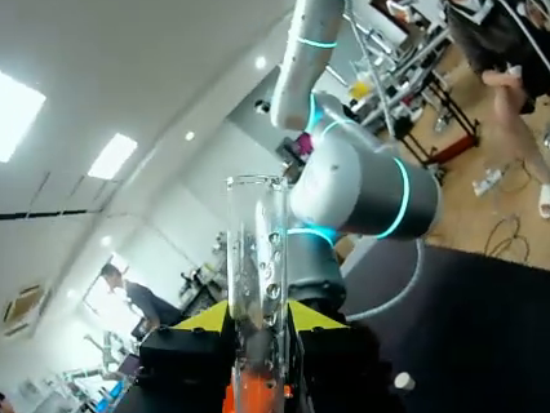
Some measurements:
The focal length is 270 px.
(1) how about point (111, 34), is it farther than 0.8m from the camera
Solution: yes
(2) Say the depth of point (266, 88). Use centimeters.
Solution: 539.1
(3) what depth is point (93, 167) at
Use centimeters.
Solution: 251.8
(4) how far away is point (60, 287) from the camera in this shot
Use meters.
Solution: 3.330
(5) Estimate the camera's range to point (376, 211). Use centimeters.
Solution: 28.5
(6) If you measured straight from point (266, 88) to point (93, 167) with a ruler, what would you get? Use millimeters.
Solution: 3977
